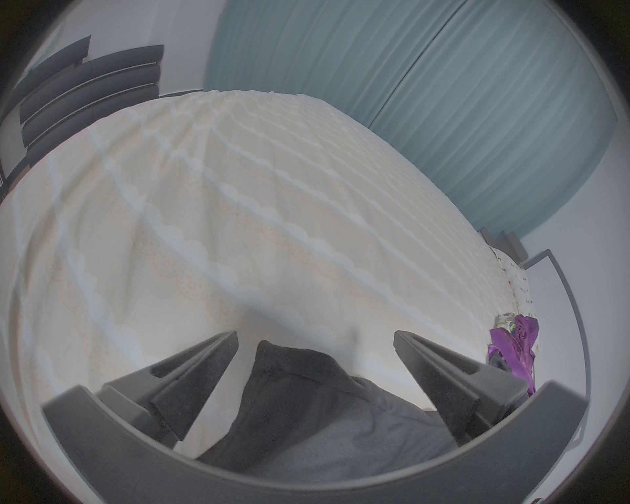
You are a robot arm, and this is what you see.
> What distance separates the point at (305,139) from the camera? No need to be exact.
300 mm
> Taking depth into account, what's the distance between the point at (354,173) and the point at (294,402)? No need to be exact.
341 mm
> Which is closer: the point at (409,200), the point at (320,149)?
the point at (320,149)
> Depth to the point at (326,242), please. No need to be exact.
173 mm
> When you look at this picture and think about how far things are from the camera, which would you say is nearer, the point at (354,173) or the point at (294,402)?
the point at (294,402)
